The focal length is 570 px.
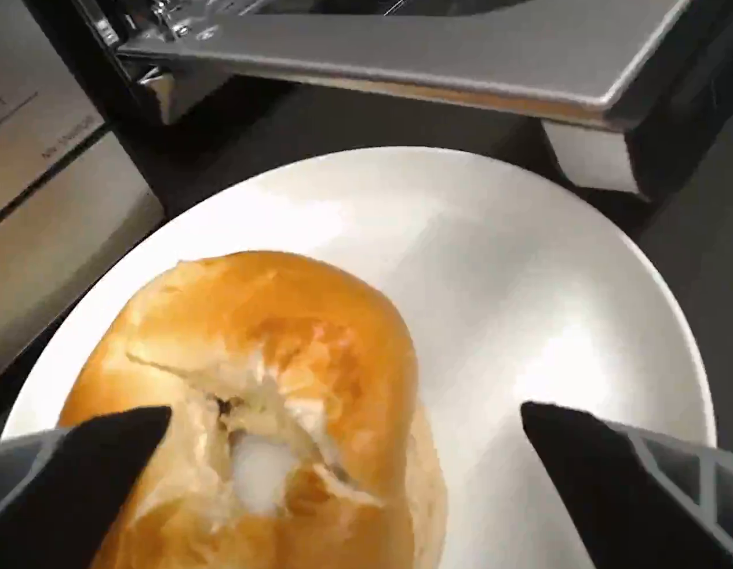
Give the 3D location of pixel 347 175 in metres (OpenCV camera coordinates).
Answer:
(-0.006, -0.037, 0.191)

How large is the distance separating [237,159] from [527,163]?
0.410ft

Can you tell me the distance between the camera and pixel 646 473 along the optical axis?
0.079 m

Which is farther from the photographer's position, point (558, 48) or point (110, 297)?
point (110, 297)

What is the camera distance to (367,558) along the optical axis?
0.093m

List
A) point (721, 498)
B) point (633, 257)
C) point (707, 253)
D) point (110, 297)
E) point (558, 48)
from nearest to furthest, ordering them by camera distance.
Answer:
point (721, 498) → point (558, 48) → point (633, 257) → point (707, 253) → point (110, 297)

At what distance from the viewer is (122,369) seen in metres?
0.108

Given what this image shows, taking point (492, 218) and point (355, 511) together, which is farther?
point (492, 218)

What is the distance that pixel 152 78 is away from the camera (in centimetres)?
20.9

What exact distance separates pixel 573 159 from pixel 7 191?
0.160 metres

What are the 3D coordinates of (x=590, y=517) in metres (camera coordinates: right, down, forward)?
(0.037, 0.038, 0.090)

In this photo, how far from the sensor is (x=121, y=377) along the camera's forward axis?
0.108m

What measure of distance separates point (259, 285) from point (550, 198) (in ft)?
0.284

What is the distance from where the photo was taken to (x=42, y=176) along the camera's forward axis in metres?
0.168

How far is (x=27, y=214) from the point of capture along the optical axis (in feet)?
0.549

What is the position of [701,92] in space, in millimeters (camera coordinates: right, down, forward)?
(89, -50, 141)

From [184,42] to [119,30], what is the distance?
4.7 centimetres

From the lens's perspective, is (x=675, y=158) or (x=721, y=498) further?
(x=675, y=158)

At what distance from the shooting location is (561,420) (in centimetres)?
10.3

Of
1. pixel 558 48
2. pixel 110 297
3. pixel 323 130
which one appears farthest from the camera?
pixel 323 130

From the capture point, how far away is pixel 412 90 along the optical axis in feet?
0.360

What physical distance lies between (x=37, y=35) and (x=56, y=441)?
128mm

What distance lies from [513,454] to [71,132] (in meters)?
0.160
